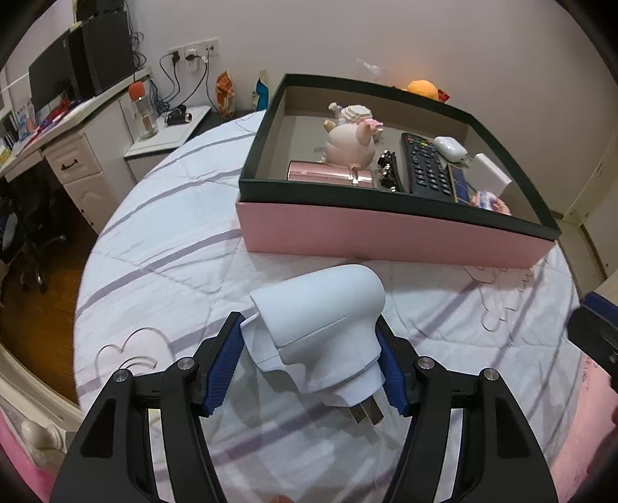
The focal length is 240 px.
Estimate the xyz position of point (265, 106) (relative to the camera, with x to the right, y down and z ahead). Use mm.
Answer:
(-159, -617, 851)

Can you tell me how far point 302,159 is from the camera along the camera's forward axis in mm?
215

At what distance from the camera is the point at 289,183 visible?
115 mm

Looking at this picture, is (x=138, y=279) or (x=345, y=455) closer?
(x=345, y=455)

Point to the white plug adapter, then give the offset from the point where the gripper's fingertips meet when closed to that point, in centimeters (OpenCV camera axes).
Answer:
(321, 333), offset (0.6, -1.0, -5.9)

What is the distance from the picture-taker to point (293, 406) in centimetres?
10.5

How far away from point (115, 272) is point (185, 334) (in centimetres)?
8.1

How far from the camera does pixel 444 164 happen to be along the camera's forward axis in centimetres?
24.0

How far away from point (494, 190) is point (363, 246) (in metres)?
0.187

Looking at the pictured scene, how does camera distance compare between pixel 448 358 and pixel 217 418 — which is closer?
pixel 217 418

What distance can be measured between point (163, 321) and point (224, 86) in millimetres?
1034

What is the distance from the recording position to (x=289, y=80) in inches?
9.66

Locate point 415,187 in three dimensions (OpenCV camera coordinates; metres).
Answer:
(0.094, -0.056, 0.179)

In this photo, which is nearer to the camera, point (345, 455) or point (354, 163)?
point (345, 455)

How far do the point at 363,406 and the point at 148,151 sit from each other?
1013mm

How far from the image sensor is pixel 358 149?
162 mm

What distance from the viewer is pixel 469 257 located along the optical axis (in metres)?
0.154

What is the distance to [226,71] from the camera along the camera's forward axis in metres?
0.788
